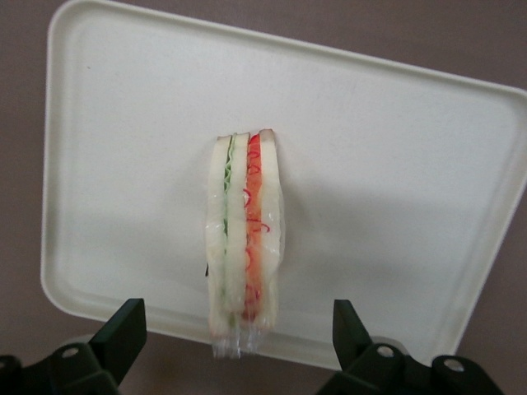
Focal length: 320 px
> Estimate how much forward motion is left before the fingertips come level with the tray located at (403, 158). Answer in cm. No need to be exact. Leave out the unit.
10
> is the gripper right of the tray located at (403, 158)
Nope
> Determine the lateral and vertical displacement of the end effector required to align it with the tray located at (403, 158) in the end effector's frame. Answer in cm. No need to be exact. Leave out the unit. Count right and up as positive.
(12, 7)
